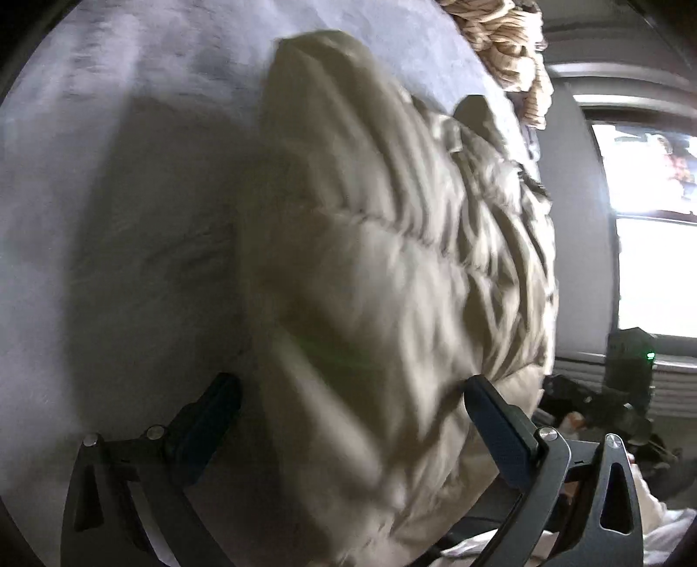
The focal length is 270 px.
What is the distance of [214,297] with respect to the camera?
10.0cm

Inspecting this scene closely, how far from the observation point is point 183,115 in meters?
0.08

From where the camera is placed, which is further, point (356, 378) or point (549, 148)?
point (549, 148)

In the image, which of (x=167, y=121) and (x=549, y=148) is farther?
(x=549, y=148)

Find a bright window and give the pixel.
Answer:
(654, 227)

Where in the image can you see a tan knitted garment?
[510,48]

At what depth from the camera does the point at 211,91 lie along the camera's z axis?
0.08 meters

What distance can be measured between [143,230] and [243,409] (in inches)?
3.29

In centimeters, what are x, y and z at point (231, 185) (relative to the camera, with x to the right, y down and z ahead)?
(-5.0, -4.7, 9.9)

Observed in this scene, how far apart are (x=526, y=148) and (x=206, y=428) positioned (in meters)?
0.91

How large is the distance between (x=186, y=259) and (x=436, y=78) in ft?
1.07

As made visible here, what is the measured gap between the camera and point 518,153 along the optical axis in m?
0.48

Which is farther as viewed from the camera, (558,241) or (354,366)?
(558,241)

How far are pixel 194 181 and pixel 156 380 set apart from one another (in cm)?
8.2

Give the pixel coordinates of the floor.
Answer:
(681, 483)

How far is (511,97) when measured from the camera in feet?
1.68

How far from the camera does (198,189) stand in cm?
8.9

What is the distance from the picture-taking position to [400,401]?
0.08 m

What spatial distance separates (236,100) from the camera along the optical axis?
9.0cm

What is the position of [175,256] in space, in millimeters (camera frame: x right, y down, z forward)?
(-67, -15, 87)
